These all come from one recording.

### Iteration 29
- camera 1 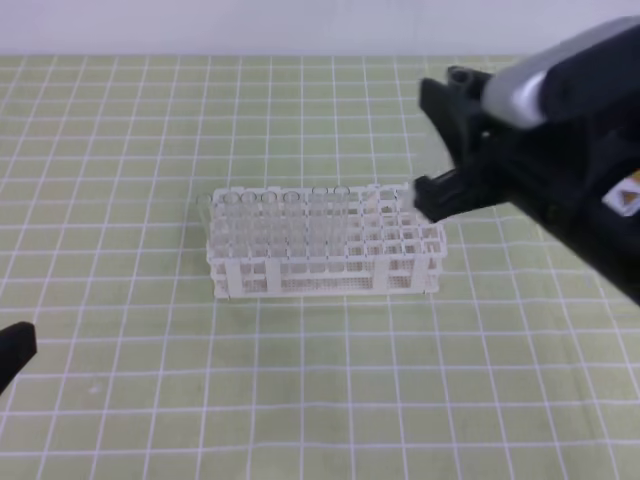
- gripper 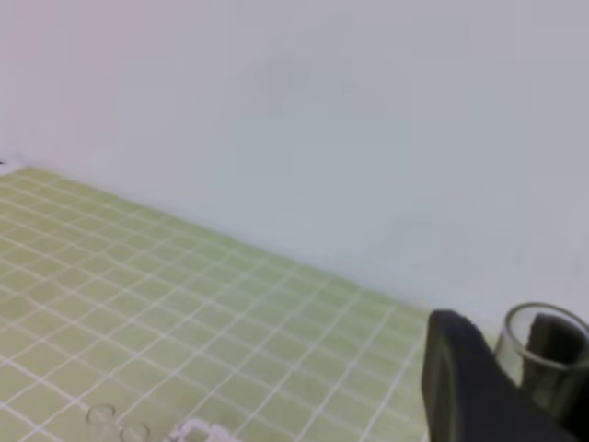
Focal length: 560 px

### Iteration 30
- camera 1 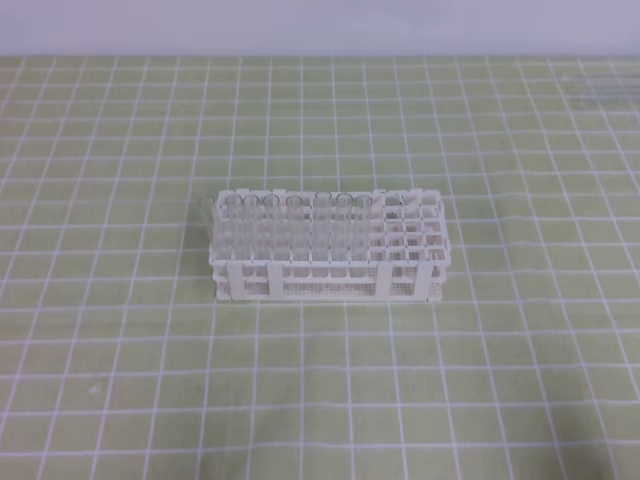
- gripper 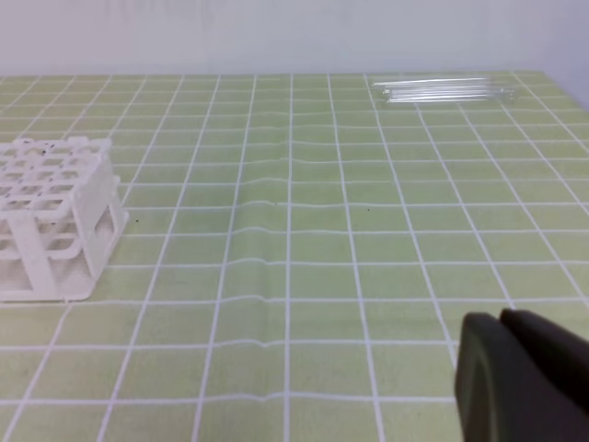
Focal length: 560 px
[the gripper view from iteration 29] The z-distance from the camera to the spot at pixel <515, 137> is 56.7 centimeters.
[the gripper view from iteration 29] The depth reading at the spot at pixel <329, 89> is 64.5 centimeters.
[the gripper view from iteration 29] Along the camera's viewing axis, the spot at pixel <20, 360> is 54.2 centimeters out.
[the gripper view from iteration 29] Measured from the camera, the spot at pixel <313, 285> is 71.9 centimeters away.
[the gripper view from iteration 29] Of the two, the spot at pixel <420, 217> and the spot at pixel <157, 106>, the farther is the spot at pixel <157, 106>.
